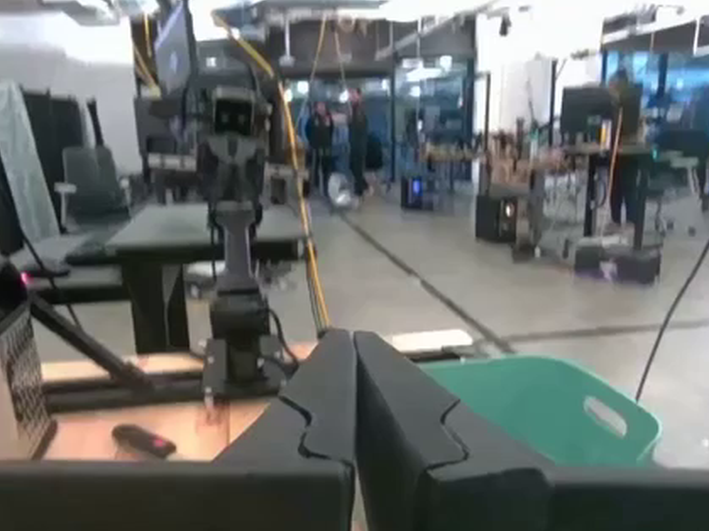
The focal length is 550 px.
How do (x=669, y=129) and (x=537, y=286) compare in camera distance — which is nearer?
(x=537, y=286)

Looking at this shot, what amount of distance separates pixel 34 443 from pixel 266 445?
703 mm

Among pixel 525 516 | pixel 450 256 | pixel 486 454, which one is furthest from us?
pixel 450 256

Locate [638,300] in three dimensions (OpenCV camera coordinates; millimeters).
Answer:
(1902, 233, 3854)

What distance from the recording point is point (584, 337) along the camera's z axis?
3.257 m

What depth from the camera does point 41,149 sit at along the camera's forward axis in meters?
4.861

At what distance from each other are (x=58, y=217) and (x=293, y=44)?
3329 mm

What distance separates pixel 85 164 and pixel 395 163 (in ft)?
11.935

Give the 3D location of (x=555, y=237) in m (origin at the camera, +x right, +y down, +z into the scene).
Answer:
(1.842, -0.259, 5.227)

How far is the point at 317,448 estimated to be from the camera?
0.061 m

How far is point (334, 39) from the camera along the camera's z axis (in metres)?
6.385

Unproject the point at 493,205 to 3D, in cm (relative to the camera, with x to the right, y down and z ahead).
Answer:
(136.4, -60.0, 558.9)

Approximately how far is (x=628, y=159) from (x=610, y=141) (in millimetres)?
282

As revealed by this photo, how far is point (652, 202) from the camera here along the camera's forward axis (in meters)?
5.467

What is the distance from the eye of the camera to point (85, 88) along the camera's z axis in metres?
5.473

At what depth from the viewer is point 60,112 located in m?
5.145

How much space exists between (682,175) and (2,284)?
20.194 ft

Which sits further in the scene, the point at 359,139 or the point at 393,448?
the point at 359,139

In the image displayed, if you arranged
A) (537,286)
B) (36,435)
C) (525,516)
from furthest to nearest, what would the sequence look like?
1. (537,286)
2. (36,435)
3. (525,516)

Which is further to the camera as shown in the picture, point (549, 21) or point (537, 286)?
point (549, 21)

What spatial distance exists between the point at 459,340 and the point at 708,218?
624.5 centimetres

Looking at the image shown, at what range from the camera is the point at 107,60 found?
17.988 ft

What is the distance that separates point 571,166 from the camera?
501.0 cm
